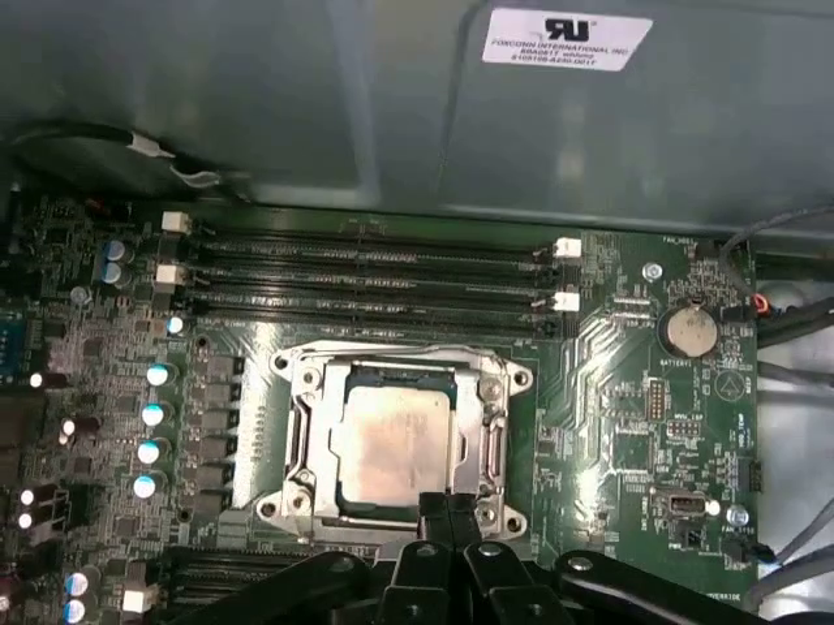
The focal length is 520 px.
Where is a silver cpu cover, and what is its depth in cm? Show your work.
Position in the image: (395, 422)
Endpoints: (287, 439), (506, 448)
Size in the image = √((506 - 287)² + (448 - 439)²) = 219 px
True size ≈ 8.3 cm
Depth = focal length × true size / size in the image = 520 × 8.3 / 219 = 19.7 cm
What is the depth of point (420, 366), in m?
0.20
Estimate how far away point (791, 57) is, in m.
0.10
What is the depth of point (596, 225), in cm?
21.0
